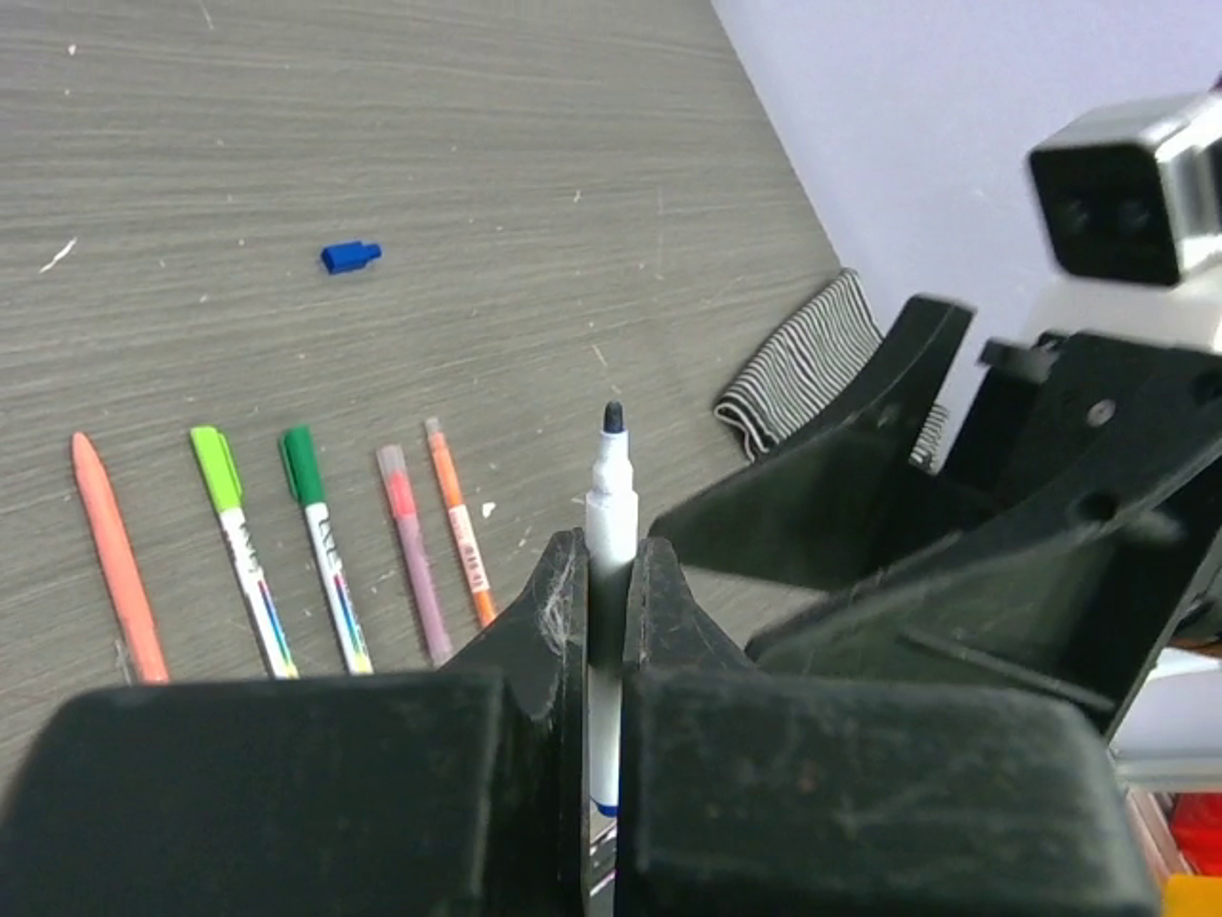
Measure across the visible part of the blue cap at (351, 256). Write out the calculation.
Actual span ≈ 3.3 cm
Opposite edges: (324, 261), (380, 251)
Apparent span = √((380 − 324)² + (261 − 251)²) = 57 px
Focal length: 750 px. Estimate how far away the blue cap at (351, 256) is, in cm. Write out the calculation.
Distance from the camera = focal length × actual span ÷ apparent span = 750 × 3.3 ÷ 57 = 43.4 cm
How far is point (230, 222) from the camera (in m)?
0.400
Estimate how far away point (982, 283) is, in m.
0.748
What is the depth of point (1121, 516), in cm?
14.7
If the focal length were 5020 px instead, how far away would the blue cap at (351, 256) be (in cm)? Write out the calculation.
Distance from the camera = focal length × actual span ÷ apparent span = 5020 × 3.3 ÷ 57 = 290.6 cm
